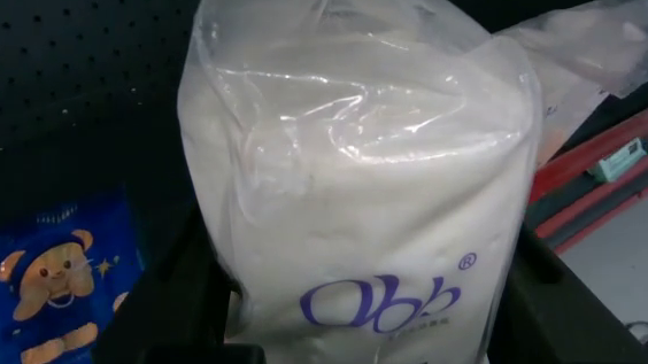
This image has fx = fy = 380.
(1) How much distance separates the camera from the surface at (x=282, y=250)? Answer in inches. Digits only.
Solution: 3.0
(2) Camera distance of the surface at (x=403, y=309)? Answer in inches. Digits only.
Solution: 3.4
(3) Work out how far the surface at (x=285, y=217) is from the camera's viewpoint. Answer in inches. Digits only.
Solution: 2.9
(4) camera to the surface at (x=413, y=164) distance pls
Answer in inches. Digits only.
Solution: 2.8
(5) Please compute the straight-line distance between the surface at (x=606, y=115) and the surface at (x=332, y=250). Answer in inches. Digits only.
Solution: 21.7
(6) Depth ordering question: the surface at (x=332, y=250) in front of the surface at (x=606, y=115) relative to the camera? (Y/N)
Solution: Y
